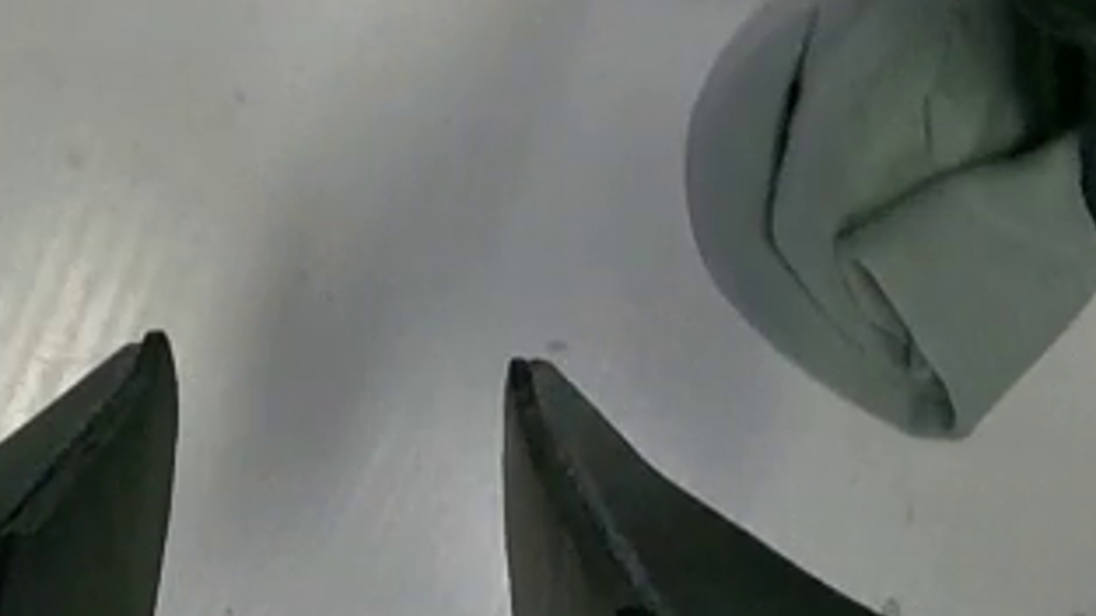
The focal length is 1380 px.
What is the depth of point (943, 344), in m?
0.266
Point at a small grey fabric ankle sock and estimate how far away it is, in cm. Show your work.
Pixel: (884, 187)
Edge pixels: (744, 34), (1061, 330)
Apparent span = √((1061 - 744)² + (330 - 34)²) = 434 px
Actual span ≈ 8.5 cm
Depth = focal length · actual span / apparent span = 1380 · 8.5 / 434 = 27.0 cm
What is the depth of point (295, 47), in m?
0.262
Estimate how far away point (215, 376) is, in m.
0.260
